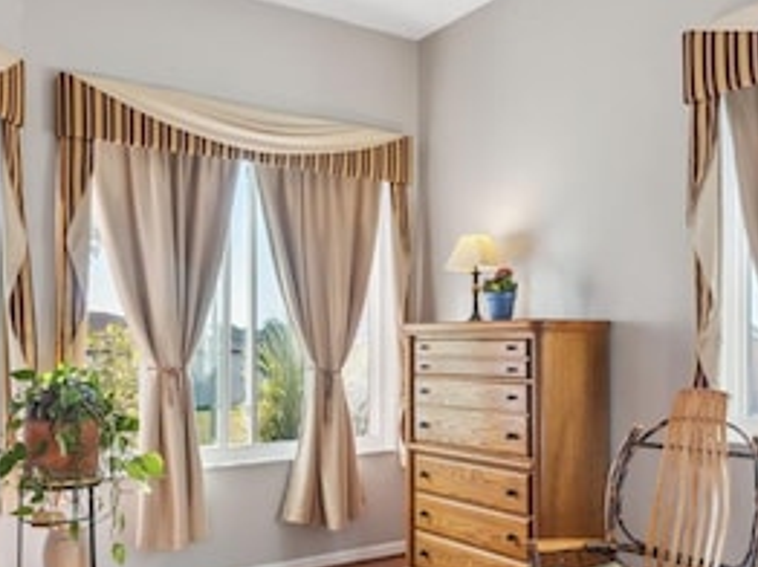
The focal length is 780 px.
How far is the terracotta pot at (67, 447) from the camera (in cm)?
287.1
